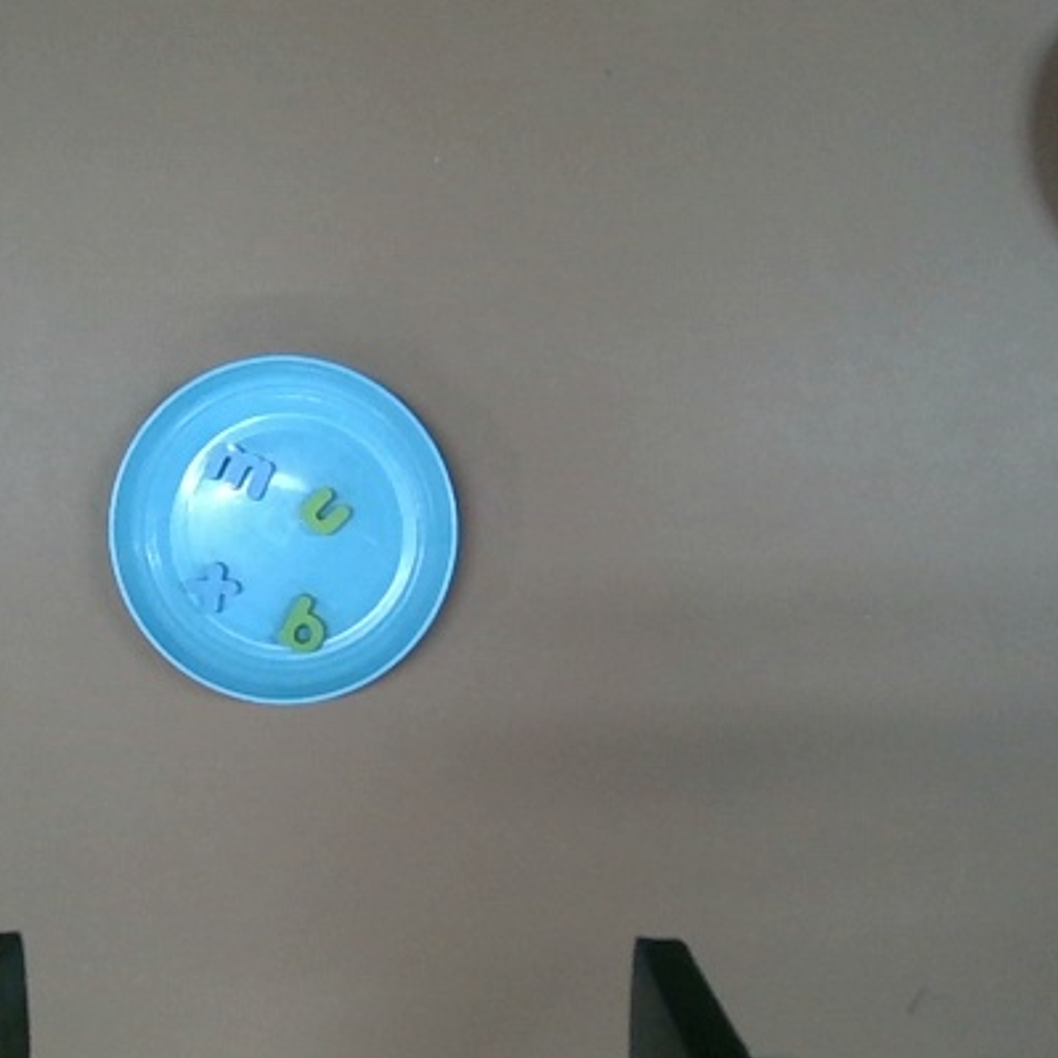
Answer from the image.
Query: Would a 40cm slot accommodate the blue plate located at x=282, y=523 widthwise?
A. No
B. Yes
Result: B
